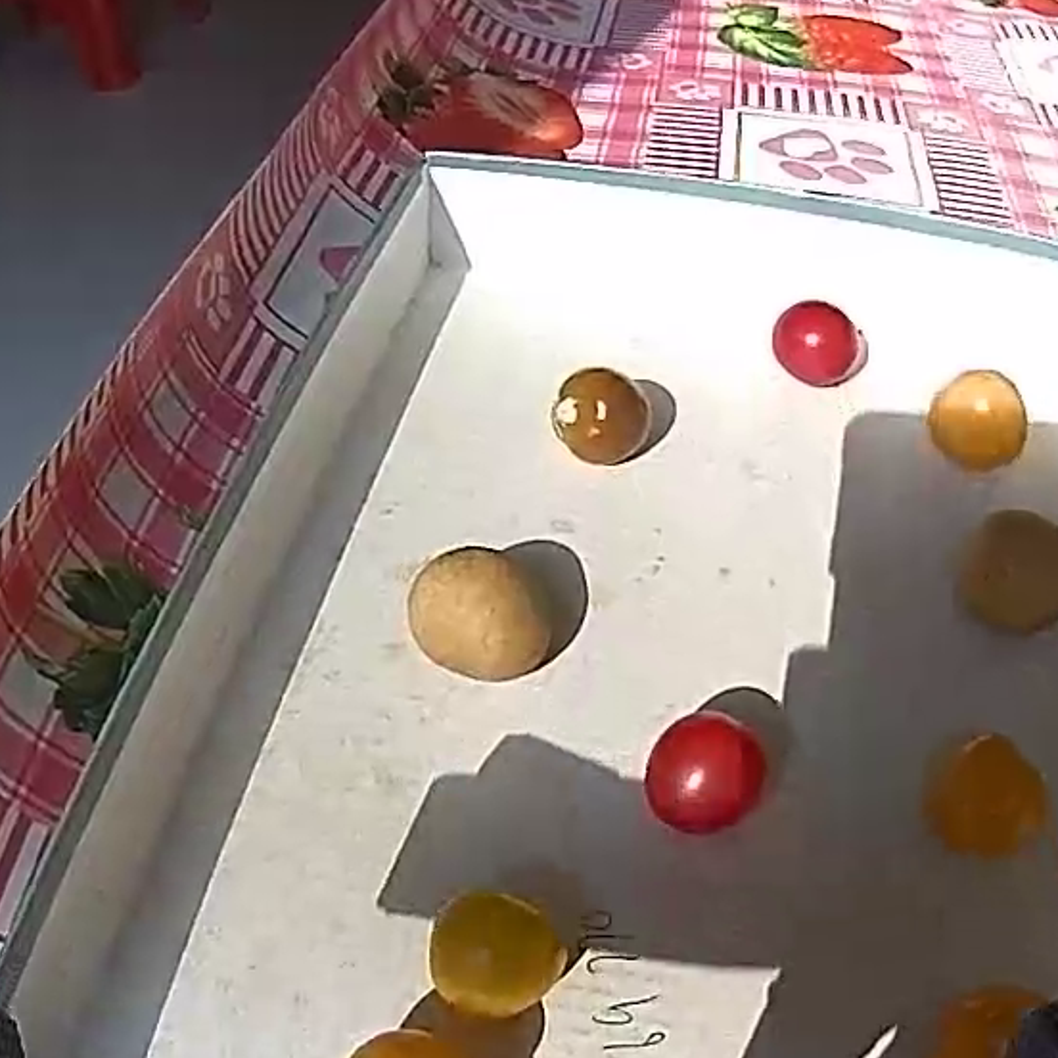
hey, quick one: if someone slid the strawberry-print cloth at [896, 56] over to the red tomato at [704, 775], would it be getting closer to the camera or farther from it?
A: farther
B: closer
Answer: B
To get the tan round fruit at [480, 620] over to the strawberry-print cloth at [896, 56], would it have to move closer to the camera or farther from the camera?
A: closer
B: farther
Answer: B
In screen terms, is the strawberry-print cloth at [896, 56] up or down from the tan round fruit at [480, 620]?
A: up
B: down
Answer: A
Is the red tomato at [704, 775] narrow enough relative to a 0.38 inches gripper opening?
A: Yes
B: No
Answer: B
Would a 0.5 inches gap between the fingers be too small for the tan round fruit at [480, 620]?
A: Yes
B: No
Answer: A
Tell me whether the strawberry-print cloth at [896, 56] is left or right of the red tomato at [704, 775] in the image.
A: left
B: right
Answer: B
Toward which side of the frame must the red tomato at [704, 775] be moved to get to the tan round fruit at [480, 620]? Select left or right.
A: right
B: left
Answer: B
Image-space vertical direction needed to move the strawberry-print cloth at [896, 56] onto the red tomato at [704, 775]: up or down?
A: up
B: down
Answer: B
